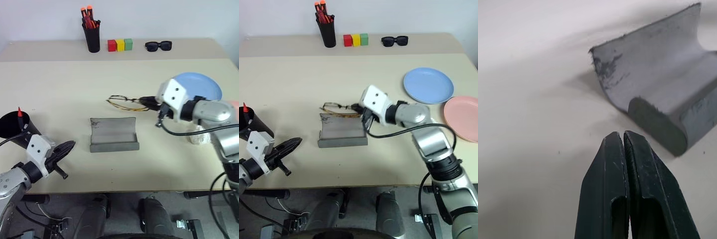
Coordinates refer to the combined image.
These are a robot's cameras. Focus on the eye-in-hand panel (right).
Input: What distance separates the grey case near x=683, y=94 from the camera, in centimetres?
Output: approximately 17.4cm
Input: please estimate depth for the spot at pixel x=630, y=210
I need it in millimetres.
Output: approximately 62mm
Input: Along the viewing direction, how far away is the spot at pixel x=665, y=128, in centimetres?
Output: approximately 13.4cm
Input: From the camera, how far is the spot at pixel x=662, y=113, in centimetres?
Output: approximately 13.1cm
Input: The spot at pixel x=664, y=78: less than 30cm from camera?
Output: yep
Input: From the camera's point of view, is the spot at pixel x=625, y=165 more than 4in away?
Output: nope
